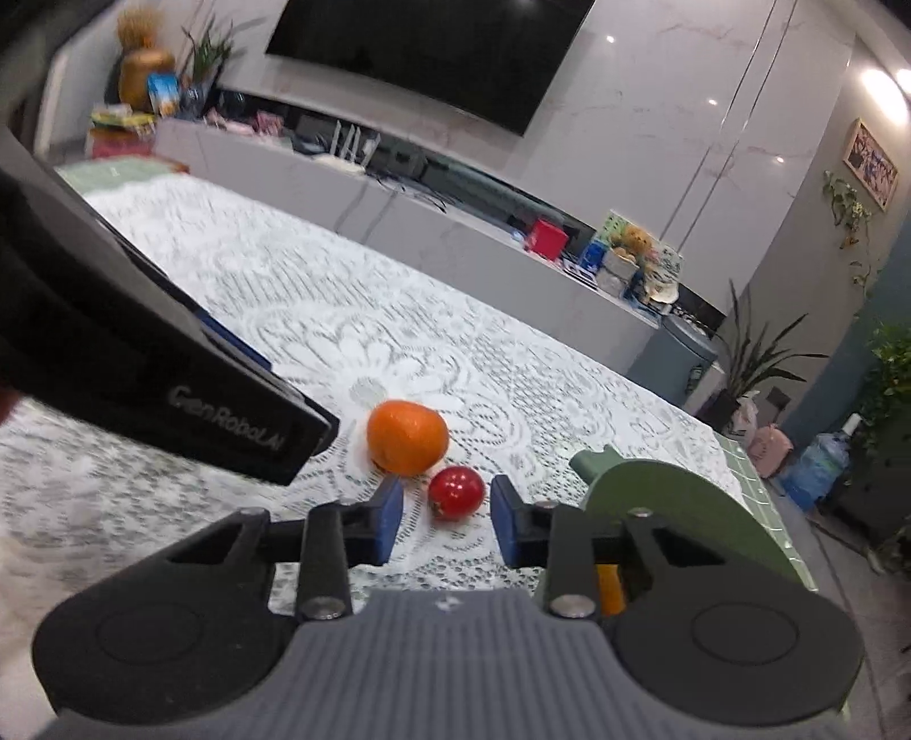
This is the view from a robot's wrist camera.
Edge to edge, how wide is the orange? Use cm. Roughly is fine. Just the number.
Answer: 5
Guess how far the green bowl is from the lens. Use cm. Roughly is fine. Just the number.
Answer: 22
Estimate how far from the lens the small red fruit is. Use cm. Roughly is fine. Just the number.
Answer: 22
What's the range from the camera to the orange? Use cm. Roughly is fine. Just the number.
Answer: 23
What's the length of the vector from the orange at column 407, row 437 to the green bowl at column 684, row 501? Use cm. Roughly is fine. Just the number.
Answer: 17
